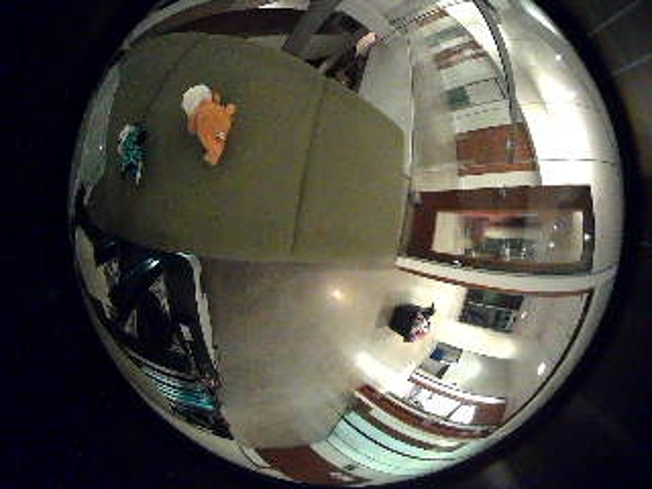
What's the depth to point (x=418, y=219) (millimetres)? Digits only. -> 1675
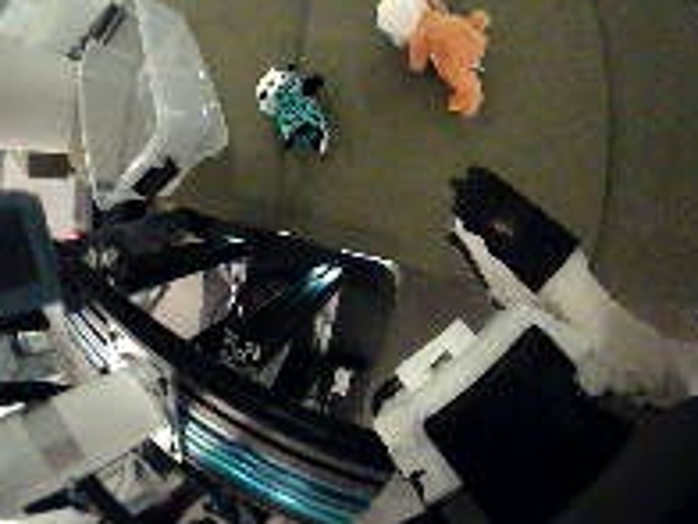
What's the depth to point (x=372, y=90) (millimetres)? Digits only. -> 372
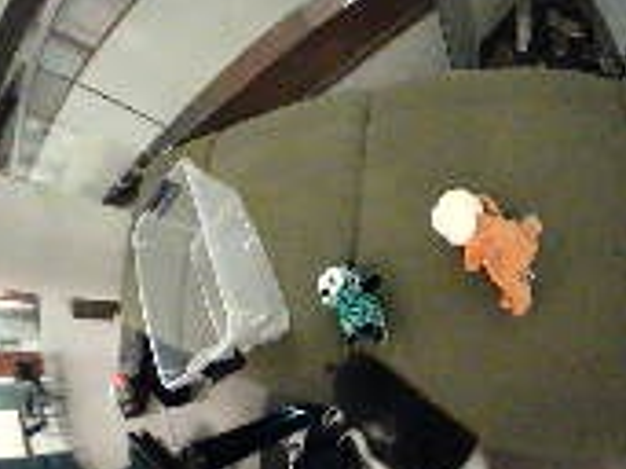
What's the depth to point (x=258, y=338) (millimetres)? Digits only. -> 497
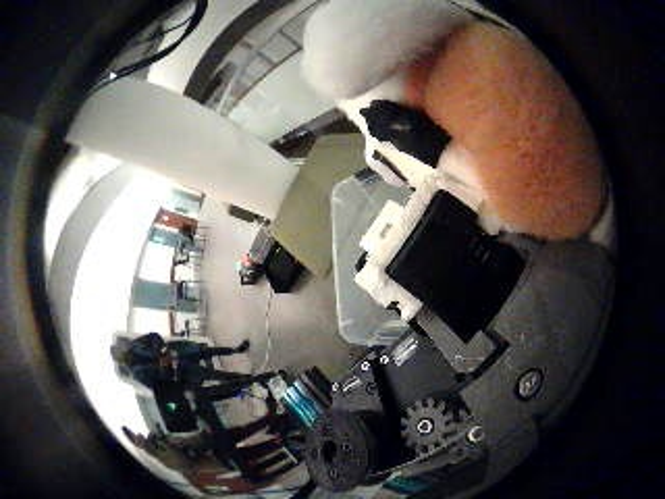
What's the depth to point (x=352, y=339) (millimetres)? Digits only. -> 341
